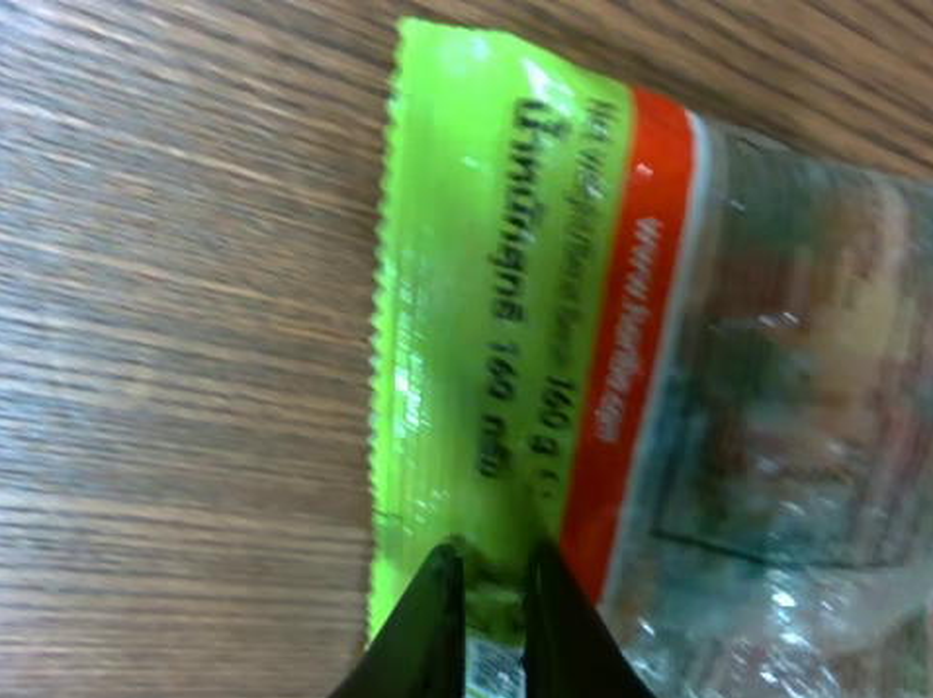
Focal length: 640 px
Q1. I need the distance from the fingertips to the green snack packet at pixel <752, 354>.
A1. 50 millimetres away.

